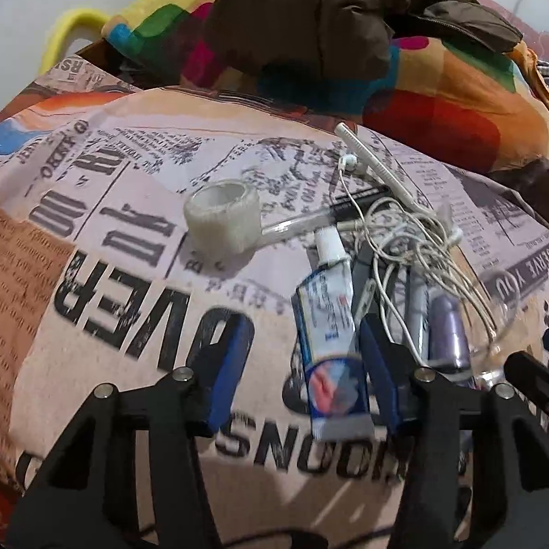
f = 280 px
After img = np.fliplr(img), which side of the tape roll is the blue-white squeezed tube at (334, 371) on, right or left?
Left
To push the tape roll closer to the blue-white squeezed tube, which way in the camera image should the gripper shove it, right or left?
Right
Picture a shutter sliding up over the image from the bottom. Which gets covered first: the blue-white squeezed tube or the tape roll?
The blue-white squeezed tube
